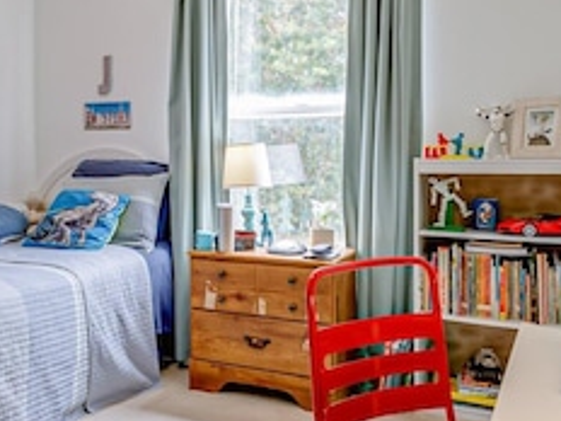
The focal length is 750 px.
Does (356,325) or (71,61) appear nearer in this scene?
(356,325)

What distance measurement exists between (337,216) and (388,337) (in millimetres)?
2188

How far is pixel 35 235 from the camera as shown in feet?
12.0

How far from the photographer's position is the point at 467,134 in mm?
3571

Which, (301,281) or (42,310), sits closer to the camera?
(42,310)

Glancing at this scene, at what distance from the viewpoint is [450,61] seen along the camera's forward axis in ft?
11.7

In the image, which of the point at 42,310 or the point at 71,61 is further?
the point at 71,61

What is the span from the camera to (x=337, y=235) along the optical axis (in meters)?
3.79

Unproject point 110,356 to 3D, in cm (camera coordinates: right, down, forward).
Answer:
(-75, 64, 326)

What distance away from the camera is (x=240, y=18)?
3.98m

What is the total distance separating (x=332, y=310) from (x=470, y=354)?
2.22ft

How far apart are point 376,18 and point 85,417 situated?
2188 millimetres

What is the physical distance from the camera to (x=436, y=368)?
183 cm

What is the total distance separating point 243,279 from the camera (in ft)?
11.5

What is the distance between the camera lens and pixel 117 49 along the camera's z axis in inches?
163

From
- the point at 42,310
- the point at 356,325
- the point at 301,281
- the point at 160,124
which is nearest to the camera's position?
the point at 356,325

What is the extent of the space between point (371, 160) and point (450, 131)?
0.36m

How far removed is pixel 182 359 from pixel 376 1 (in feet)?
6.58

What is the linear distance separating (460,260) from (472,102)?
2.29ft

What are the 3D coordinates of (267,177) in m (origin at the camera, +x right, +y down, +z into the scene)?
(-0.08, -0.16, 3.58)

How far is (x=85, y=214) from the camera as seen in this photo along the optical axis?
12.0ft

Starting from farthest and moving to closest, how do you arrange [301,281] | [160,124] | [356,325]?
[160,124], [301,281], [356,325]

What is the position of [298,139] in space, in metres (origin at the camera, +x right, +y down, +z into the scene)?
(0.07, -0.37, 3.93)
